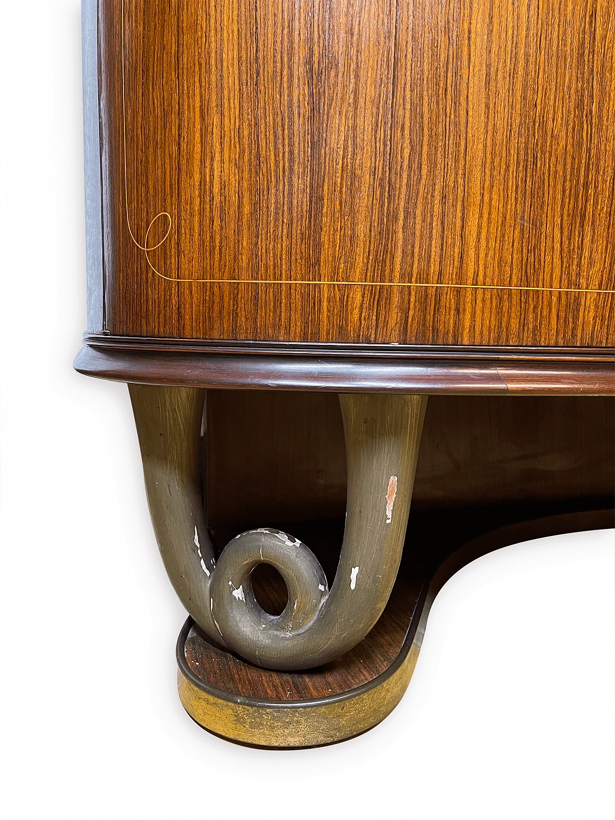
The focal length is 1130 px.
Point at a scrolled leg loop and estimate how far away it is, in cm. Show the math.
Pixel: (293, 559)
Opposite edges: (150, 507), (401, 552)
Apparent span = √((401 − 150)² + (552 − 507)²) = 255 px
Real span ≈ 22.0 cm
Depth = focal length × real span / apparent span = 1130 × 22.0 / 255 = 97.5 cm
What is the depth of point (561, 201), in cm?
87.2
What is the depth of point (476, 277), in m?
0.865
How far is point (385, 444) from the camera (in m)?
0.933
